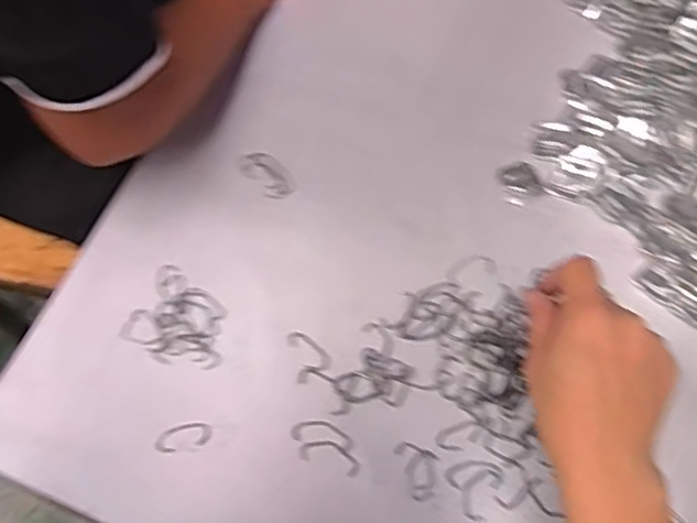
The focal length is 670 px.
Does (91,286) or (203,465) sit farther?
(91,286)

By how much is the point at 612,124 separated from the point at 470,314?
0.20 meters

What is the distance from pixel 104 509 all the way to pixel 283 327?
0.17 meters

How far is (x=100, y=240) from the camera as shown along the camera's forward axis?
0.54 m

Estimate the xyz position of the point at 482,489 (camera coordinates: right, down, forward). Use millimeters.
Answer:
(90, 153, 433)

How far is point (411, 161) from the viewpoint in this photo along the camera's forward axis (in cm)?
55.5

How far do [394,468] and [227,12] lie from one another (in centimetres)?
38.6

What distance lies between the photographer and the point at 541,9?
2.012 feet

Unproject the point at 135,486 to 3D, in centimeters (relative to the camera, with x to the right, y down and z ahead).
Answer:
(-14.3, 15.2, 45.1)

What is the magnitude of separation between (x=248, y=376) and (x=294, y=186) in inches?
6.39

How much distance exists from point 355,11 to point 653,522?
1.633ft

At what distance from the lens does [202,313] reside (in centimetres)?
50.4

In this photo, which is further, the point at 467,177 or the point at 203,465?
the point at 467,177

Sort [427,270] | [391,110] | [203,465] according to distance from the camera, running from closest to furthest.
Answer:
[203,465] → [427,270] → [391,110]

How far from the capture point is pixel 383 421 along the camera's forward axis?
0.46 meters

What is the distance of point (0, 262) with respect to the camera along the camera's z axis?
0.73 meters

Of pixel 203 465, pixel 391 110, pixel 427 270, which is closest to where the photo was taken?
pixel 203 465

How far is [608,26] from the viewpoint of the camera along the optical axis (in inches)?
23.31

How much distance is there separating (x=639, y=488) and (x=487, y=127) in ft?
1.12

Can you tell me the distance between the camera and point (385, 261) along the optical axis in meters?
0.52

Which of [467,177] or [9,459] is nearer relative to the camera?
[9,459]

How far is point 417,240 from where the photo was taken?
1.716ft

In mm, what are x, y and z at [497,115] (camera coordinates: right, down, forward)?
(124, -121, 561)
